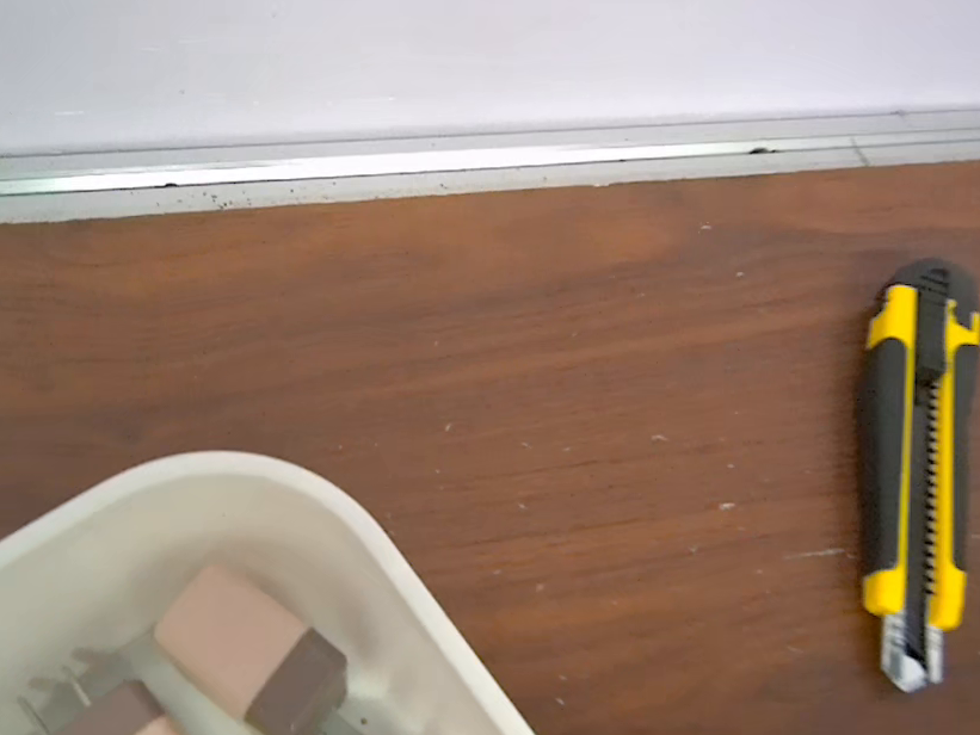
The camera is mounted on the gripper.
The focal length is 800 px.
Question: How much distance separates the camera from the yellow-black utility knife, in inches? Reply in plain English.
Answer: The camera's distance to the yellow-black utility knife comes out to 11.6 inches.

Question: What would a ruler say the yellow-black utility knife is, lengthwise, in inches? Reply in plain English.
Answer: The actual length of the yellow-black utility knife is close to 6.2 inches.

